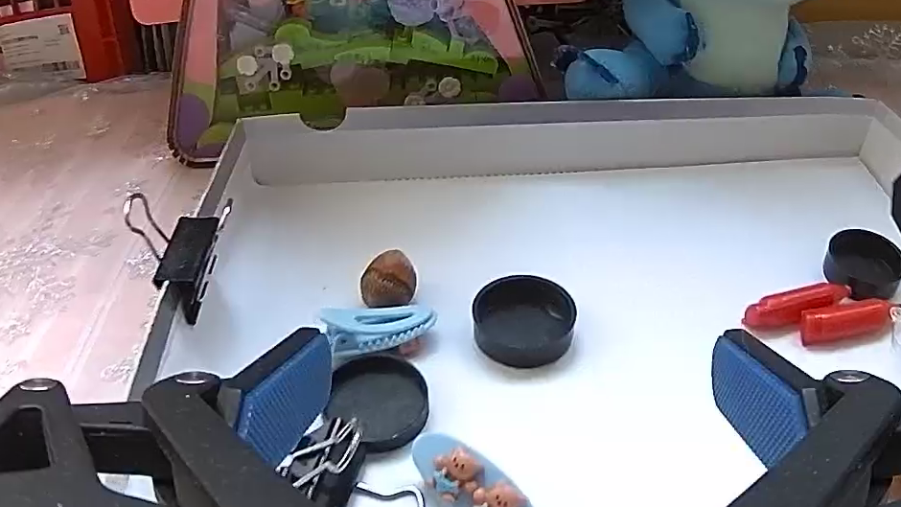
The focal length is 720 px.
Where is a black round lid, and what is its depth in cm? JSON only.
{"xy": [522, 316], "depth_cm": 23.2}
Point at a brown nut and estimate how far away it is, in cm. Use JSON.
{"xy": [389, 282], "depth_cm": 23.2}
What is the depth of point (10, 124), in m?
0.330
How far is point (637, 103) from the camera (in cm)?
30.7
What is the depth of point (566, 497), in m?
0.183
